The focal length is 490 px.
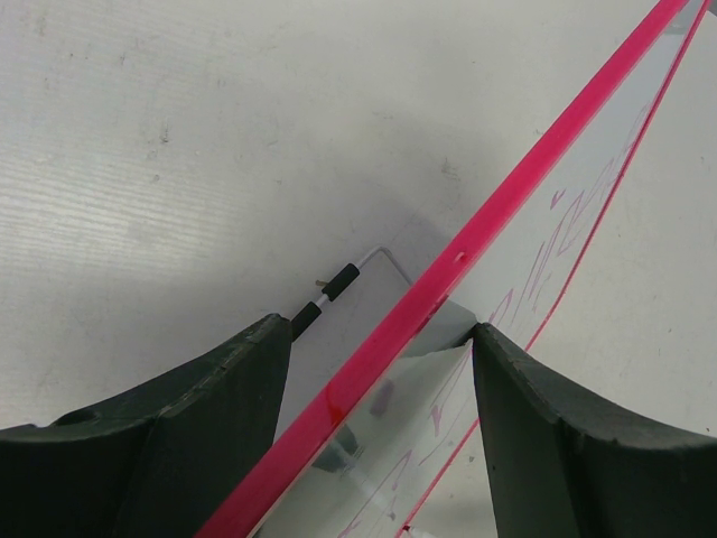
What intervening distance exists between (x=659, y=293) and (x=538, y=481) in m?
0.493

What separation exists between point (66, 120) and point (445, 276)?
240 millimetres

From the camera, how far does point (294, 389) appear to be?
30.8 cm

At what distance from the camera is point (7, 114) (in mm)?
246

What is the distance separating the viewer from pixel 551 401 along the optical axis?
8.2cm

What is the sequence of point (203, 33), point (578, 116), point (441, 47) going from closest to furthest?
point (578, 116)
point (203, 33)
point (441, 47)

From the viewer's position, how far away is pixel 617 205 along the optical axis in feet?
1.476

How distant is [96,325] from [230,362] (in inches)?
7.45

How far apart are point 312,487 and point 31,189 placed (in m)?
0.224

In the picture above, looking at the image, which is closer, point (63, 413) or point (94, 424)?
point (94, 424)

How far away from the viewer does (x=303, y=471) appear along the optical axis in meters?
0.089

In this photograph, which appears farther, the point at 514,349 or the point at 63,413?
the point at 63,413

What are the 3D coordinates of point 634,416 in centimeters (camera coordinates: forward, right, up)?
(7.5, 4.5, -2.4)

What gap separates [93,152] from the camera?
26.2 centimetres

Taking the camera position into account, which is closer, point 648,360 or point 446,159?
point 446,159

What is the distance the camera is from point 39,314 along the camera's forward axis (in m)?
0.251

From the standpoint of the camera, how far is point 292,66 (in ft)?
1.013

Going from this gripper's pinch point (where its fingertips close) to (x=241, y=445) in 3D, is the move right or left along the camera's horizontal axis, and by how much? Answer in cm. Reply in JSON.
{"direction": "left", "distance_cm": 3.3}

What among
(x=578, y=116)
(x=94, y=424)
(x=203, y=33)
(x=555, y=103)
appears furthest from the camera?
(x=555, y=103)

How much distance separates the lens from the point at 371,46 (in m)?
0.333

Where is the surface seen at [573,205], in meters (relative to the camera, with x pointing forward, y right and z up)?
(0.170, 0.078, 0.023)

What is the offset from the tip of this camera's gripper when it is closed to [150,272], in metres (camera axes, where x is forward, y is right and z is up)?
(0.124, -0.119, 0.017)

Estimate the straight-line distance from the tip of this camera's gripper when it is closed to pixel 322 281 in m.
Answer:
0.170

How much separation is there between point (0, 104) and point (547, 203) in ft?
0.846

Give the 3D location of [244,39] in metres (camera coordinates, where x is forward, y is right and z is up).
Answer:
(0.296, -0.067, 0.137)

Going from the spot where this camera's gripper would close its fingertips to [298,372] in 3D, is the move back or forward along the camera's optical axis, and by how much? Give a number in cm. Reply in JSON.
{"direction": "forward", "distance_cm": 16.1}

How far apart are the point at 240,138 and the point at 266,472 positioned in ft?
0.796
